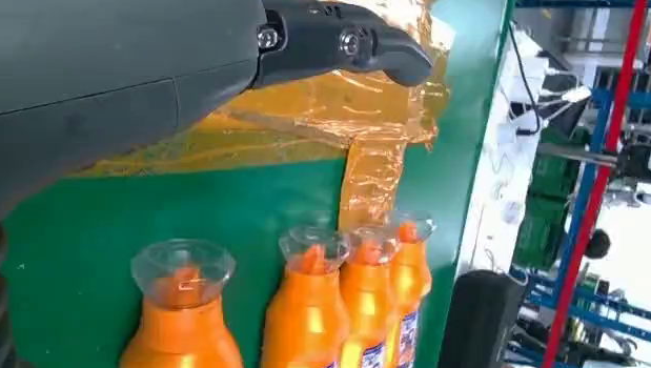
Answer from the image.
**camera to the spot at pixel <190, 290> distance pls
Give it in meters. Return JSON.**
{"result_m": 0.280}

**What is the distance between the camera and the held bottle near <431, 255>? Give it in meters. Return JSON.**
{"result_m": null}

**what depth is the spot at pixel <139, 162> at
Give it in meters. Return JSON.**
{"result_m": 0.287}

**bottle caps visible? Return JSON.**
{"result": true}

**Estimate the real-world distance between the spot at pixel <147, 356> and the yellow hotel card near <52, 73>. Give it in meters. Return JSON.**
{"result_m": null}

